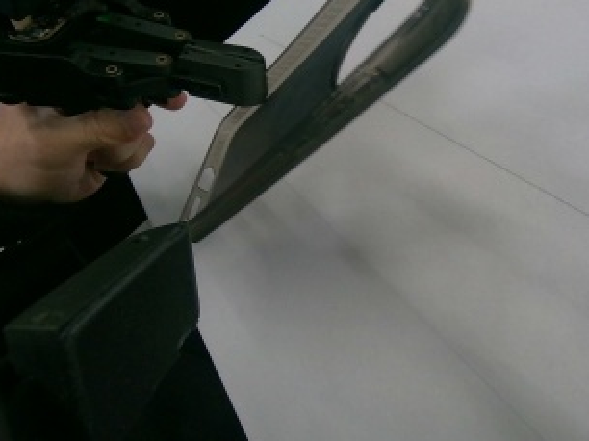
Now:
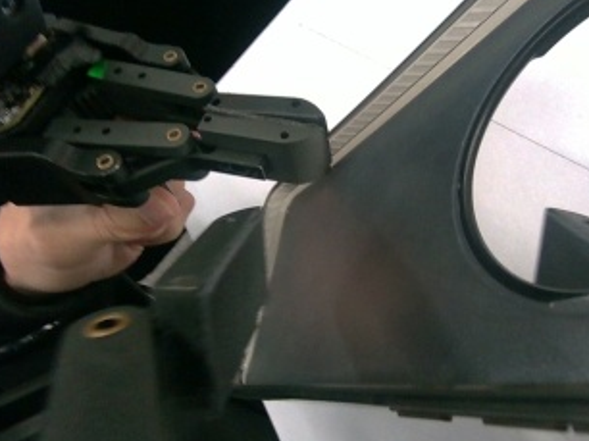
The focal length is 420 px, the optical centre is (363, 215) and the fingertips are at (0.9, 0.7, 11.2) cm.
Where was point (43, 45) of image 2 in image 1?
out of view
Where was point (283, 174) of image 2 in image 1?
[234, 97]
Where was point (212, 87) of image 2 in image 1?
[188, 37]
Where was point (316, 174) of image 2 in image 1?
[256, 100]
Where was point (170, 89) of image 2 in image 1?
[158, 34]
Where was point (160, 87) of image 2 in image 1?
[151, 32]
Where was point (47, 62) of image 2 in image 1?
[69, 5]
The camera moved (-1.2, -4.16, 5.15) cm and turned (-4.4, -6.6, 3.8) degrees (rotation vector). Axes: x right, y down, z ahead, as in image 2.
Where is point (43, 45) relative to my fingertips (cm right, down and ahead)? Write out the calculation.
Match in image 1: out of view, so can't triangulate
Estimated depth ≈ 15.0 cm
Right of the camera = (x − centre x) × depth ÷ focal length = (43 − 363) × 15.0 ÷ 420 = -11.4 cm
Down from the camera = (y − centre y) × depth ÷ focal length = (45 − 215) × 15.0 ÷ 420 = -6.1 cm
From the fingertips = (right, down, depth) − fingertips = (-11.4, -6.1, 15.0) − (0.9, 0.7, 11.2) = (-12.3, -6.8, 3.8) cm
Would closing now pinch that exact spot? no
